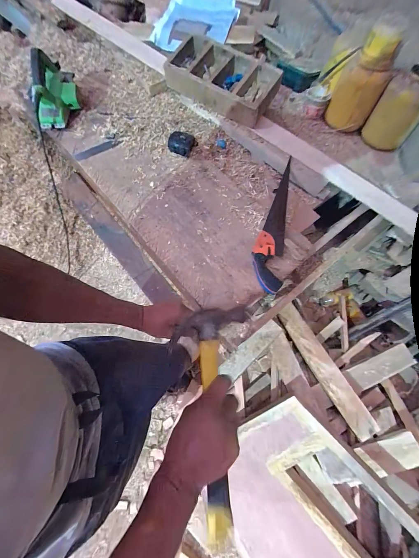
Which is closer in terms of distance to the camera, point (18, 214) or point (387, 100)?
point (387, 100)

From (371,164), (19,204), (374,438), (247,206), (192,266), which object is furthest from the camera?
(19,204)

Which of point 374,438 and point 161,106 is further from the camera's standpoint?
point 161,106

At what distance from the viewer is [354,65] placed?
78.0 centimetres

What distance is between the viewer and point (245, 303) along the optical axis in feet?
1.98

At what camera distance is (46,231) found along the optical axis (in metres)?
1.27

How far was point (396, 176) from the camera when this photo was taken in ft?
2.85

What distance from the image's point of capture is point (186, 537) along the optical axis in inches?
35.24

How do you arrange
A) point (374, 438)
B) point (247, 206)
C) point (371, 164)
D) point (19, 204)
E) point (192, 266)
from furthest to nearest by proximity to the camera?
1. point (19, 204)
2. point (371, 164)
3. point (374, 438)
4. point (247, 206)
5. point (192, 266)

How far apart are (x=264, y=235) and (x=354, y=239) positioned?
1.110ft

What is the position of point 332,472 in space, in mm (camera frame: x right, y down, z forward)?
(390, 614, 750)

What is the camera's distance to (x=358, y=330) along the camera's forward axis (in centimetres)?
95.7

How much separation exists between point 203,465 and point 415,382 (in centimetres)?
113.8

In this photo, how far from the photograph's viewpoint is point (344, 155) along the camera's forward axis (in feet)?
2.94

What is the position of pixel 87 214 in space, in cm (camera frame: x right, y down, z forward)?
(-57.7, -30.8, 112.5)

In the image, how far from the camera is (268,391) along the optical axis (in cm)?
99.5

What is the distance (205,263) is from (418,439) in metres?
0.96

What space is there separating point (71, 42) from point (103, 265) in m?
1.10

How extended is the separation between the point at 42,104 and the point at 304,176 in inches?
35.83

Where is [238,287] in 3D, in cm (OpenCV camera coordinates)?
(7.5, 2.3, 60.5)

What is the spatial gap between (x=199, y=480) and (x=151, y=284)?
0.77 meters

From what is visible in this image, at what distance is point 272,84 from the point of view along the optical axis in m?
0.77

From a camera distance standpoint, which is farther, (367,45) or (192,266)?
(367,45)
